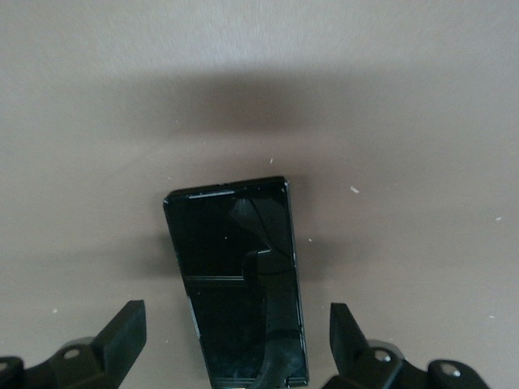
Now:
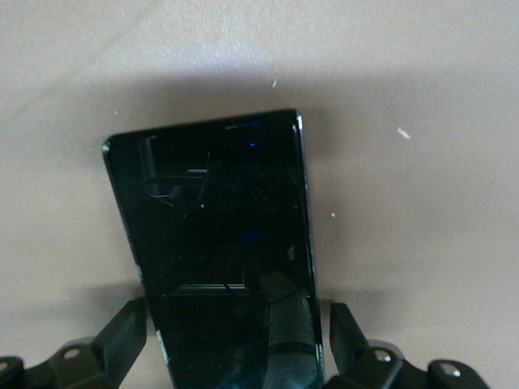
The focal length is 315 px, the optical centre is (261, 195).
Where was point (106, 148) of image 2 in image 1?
[166, 202]
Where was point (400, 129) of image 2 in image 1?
[352, 187]
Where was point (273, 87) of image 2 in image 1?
[270, 162]
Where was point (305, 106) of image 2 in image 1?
[290, 173]
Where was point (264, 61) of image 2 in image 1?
[264, 147]
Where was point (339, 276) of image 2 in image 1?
[315, 280]
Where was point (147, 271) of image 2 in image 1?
[188, 278]
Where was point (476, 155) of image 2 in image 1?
[403, 202]
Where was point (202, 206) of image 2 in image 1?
[225, 238]
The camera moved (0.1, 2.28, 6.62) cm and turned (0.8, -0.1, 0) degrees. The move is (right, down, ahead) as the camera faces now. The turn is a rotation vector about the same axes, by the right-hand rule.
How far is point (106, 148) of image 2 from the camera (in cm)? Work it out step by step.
In image 1: (166, 202)
Lens distortion: small
Corrected for the turn = (166, 202) rotated by (-0.8, 0.1, 0) degrees = (167, 206)
Parallax in x = 167 - 106 = 61 px
Pixels from centre = 167 - 261 = -94 px
Depth = (focal length × move right - pixels from centre × move ahead) / parallax = (315 × 0.1 - (-94) × 6.62) / 61 = (31.5 - (-622.28)) / 61 = 653.78 / 61 = 10.7 cm
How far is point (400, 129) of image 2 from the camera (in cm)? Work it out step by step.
In image 1: (352, 187)
Lens distortion: small
Corrected for the turn = (352, 187) rotated by (-0.8, 0.1, 0) degrees = (353, 191)
Parallax in y = 191 - 129 = 62 px
Pixels from centre = 191 - 195 = -4 px
Depth = (focal length × move down - pixels from centre × move ahead) / parallax = (315 × 2.28 - (-4) × 6.62) / 62 = (718.2 - (-26.48)) / 62 = 744.68 / 62 = 12.0 cm
